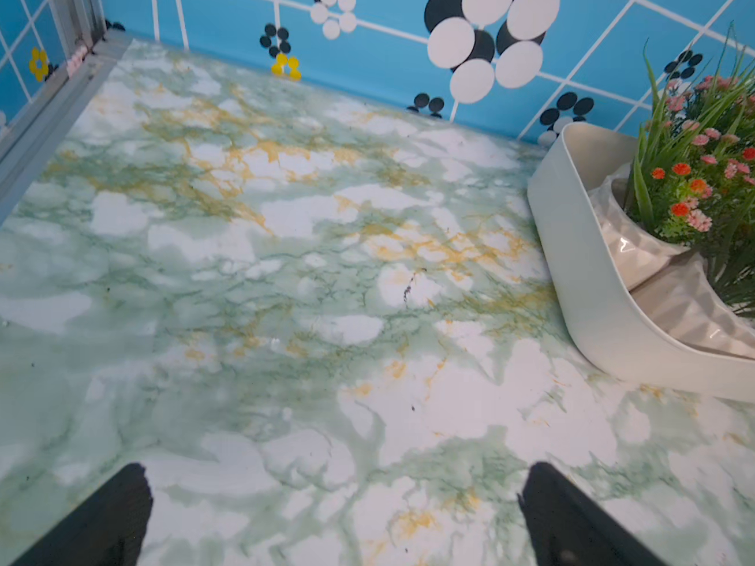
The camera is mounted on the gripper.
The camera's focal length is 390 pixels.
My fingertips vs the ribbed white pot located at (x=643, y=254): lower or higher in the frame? Lower.
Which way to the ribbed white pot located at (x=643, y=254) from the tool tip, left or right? Right.
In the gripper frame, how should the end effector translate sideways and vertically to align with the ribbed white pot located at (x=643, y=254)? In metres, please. Right 0.272 metres / down 0.056 metres.
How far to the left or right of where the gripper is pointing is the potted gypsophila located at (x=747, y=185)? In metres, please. Right 0.324 metres.
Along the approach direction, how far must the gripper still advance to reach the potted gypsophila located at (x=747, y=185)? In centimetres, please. 22.9 centimetres.
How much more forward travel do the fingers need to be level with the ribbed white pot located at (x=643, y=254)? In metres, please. 0.239 metres.
